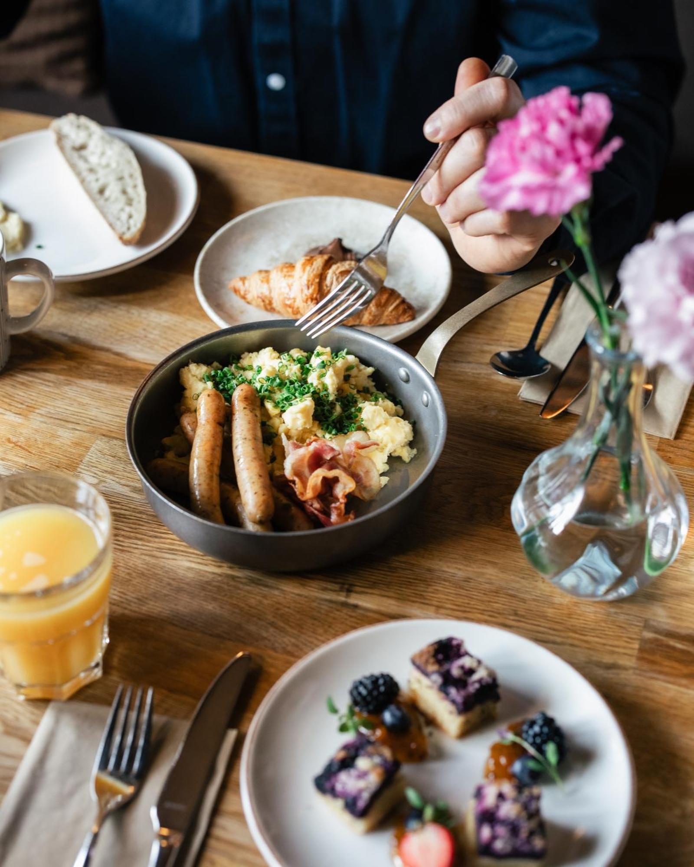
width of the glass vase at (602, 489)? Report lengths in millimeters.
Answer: 86mm
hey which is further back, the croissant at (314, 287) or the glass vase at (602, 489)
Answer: the croissant
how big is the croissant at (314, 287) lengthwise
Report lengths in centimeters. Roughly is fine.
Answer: 12cm
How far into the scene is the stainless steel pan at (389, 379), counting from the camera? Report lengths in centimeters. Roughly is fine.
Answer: 81cm
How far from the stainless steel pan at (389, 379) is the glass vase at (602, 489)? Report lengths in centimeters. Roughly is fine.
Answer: 18cm
